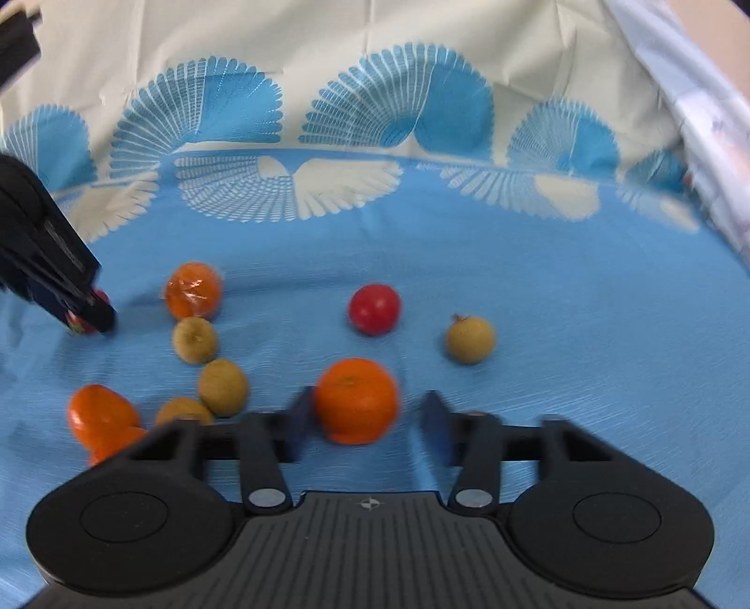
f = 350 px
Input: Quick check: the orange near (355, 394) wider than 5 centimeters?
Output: No
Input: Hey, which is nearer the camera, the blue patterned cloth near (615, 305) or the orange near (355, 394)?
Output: The orange
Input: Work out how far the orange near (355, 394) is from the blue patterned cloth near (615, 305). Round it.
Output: 23 centimeters
